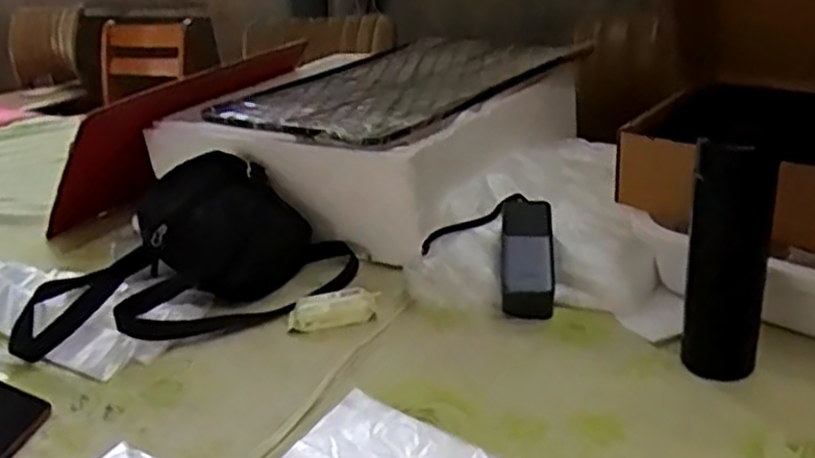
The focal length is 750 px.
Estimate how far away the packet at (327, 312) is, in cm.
82.2
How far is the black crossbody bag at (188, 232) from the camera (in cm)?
87.4
